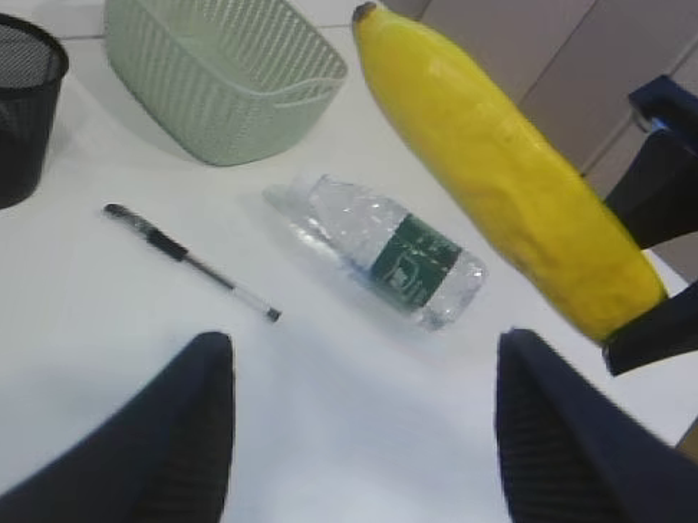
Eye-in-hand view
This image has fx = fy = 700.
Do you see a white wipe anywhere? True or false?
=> false
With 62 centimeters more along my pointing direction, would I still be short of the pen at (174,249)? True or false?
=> false
